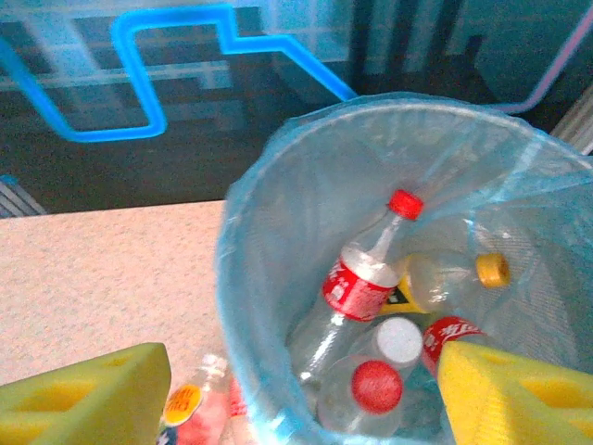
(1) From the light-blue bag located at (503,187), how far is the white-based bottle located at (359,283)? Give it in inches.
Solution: 5.7 inches
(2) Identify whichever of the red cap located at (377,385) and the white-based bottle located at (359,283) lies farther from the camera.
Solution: the white-based bottle
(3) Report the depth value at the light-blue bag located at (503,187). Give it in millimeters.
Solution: 280 millimeters
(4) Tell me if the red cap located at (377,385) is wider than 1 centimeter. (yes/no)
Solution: yes
